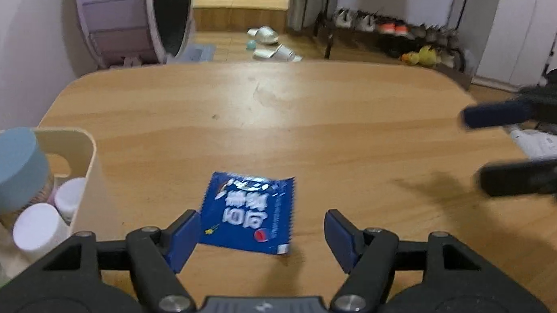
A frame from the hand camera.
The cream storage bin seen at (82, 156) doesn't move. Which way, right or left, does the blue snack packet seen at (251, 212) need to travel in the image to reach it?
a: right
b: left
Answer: b
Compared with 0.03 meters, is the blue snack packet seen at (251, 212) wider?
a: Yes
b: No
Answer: a
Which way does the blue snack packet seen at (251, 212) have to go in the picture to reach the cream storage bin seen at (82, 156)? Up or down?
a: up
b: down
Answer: a
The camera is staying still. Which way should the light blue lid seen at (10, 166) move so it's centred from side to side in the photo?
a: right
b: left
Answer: a
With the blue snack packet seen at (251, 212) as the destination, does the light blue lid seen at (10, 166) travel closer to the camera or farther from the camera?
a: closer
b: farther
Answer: b
